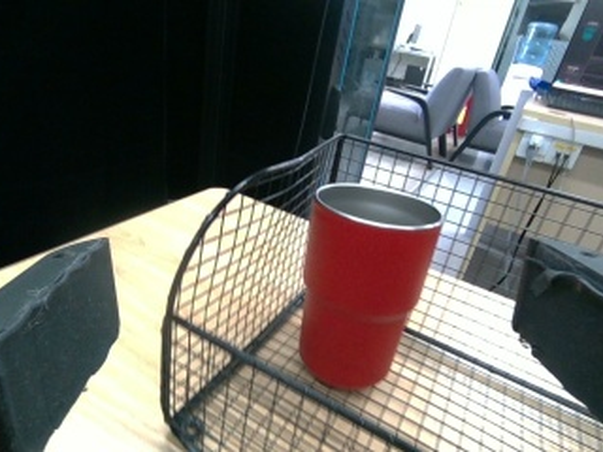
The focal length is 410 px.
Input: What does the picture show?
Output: A red cup stands in a black wire basket on a wooden table, with dark gripper fingers at the sides and office chairs in the background.
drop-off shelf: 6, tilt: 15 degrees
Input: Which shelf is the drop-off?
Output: Shelf 6
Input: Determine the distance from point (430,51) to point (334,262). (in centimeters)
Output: 466.6 centimetres
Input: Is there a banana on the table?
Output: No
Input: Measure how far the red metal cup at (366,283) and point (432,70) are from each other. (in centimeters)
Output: 466.4 centimetres
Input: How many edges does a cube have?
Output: 12 edges
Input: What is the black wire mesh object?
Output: A basket
